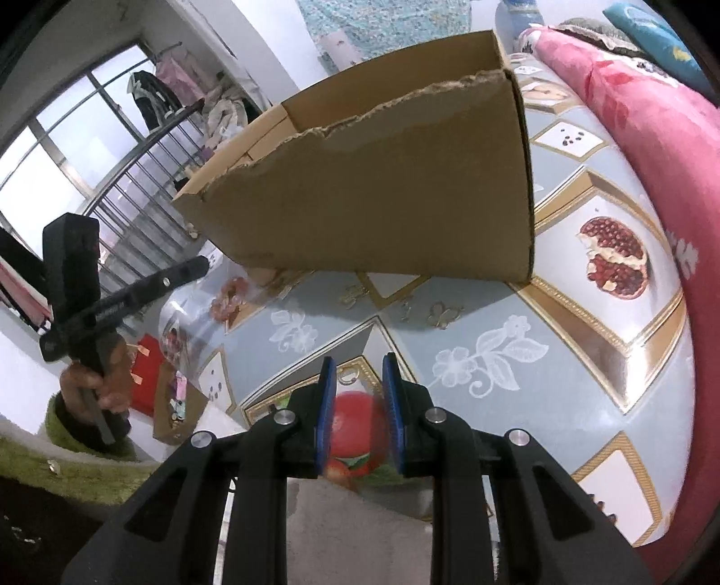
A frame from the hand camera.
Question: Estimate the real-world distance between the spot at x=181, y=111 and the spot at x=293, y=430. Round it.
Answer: 257 cm

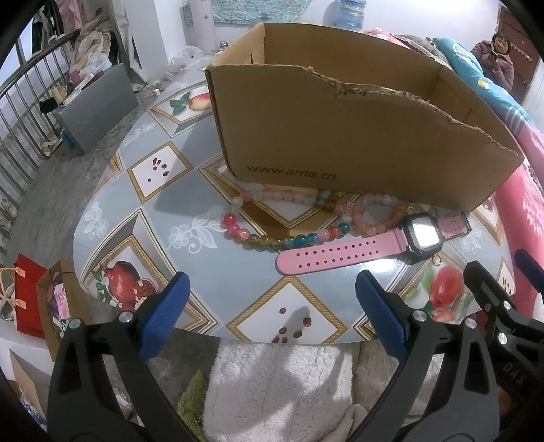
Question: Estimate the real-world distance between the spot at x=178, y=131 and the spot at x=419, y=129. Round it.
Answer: 26 cm

